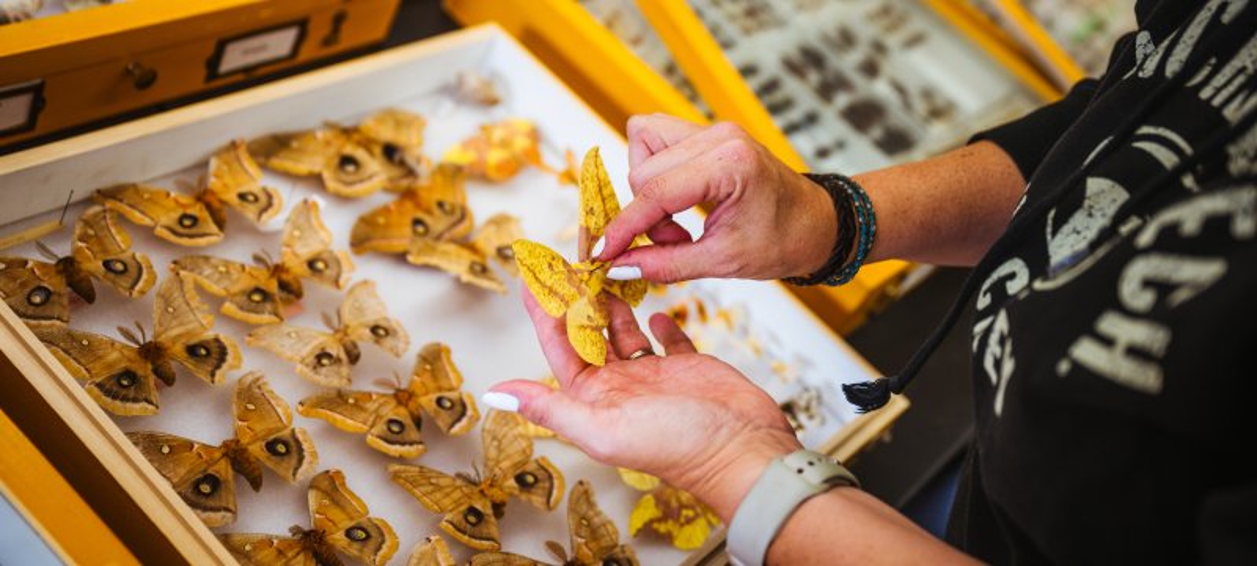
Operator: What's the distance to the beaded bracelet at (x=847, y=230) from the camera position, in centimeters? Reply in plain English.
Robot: Maybe 74.9 cm.
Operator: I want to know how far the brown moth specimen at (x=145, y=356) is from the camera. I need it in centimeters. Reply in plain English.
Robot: It's 74.1 cm away.
